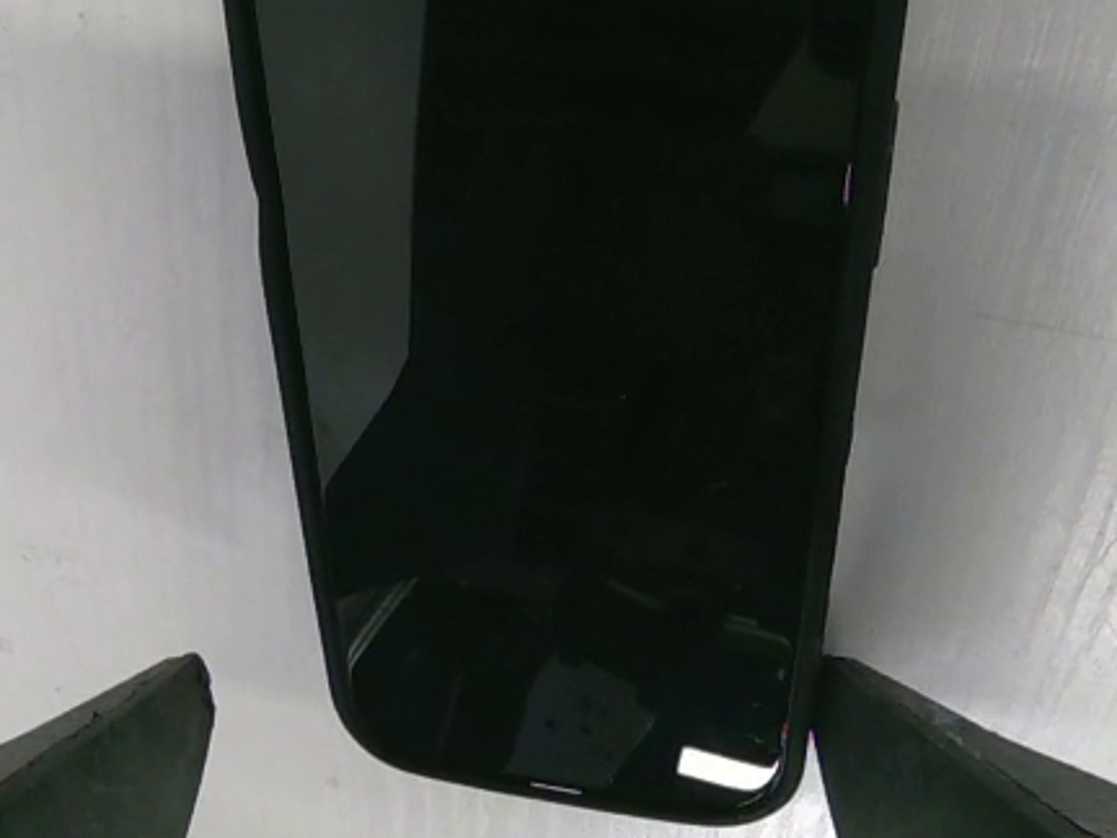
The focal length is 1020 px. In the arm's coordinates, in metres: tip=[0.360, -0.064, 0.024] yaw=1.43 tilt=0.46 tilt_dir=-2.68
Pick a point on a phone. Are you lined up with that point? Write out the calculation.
Phone: at (570, 164)
Spot straight below the gripper: (517, 662)
Gap right in the picture ≈ 0.007 m
Gap up in the picture ≈ 0.072 m
Picture right, in the arm's axes = (cos(yaw), sin(yaw)) = (cos(1.43), sin(1.43)) = (0.140, 0.990)
Picture up, in the arm's axes = (-sin(yaw), cos(yaw)) = (-0.990, 0.140)
Move = gap right × picture right + gap up × picture up = 0.007 × (0.140, 0.990) + 0.072 × (-0.990, 0.140) = (-0.070, 0.017) m
New position = tip + move = (0.360, -0.064) + (-0.070, 0.017) = (0.290, -0.047) m
Distance to move = √((-0.070)² + 0.017²) = 0.072 m
Lined up (within 0.02 m)? 0.072 ≥ 0.02, so no
